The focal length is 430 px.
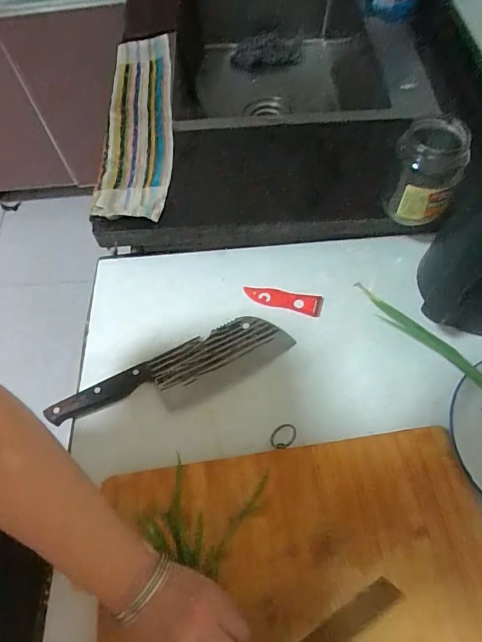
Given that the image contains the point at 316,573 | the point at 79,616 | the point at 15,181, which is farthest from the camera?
the point at 15,181

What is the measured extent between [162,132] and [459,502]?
645 mm

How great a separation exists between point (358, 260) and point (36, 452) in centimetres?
46.5

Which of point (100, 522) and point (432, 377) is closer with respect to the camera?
point (100, 522)

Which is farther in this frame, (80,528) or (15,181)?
(15,181)

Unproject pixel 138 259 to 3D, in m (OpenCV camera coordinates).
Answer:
(-0.153, -0.091, 0.638)

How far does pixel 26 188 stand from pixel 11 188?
0.05 m

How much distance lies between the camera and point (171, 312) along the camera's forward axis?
592mm

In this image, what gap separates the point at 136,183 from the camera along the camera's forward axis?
24.86 inches

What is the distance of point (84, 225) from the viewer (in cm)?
164.1

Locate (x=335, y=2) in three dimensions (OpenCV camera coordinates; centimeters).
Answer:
(22.1, -74.2, 99.5)

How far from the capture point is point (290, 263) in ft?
1.97

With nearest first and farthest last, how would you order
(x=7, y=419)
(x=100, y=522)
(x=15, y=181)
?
(x=7, y=419)
(x=100, y=522)
(x=15, y=181)

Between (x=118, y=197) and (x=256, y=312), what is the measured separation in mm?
252

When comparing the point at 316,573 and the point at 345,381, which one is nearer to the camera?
the point at 316,573

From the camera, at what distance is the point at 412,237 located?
60.5cm

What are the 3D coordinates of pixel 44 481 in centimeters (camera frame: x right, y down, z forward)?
(-13.9, 11.4, 30.4)

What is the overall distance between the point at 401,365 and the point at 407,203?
19.3 centimetres

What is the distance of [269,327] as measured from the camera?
553 millimetres

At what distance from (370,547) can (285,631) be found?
0.10m

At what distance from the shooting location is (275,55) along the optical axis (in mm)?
1002

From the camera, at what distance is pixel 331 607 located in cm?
38.2

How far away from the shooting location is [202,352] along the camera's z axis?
53.9 cm
